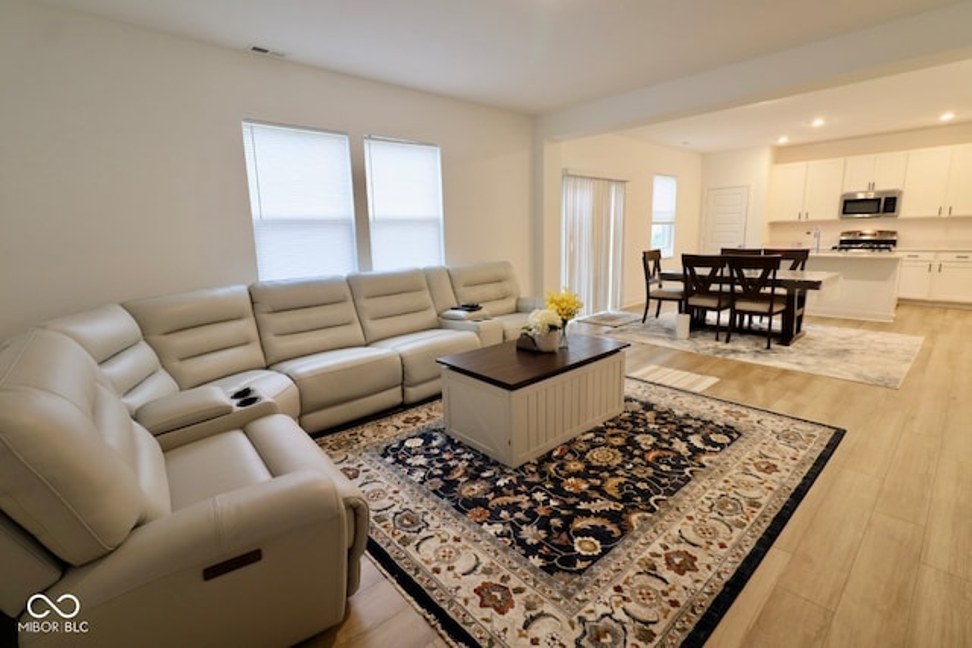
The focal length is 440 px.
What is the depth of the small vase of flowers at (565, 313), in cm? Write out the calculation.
Endpoints: (549, 294), (567, 344)
True size ~ 34.8 cm
Size in the image = sqrt((567 - 549)**2 + (344 - 294)**2) = 53 px
Distance from the camera = focal length * true size / size in the image = 440 * 34.8 / 53 = 288.9 cm
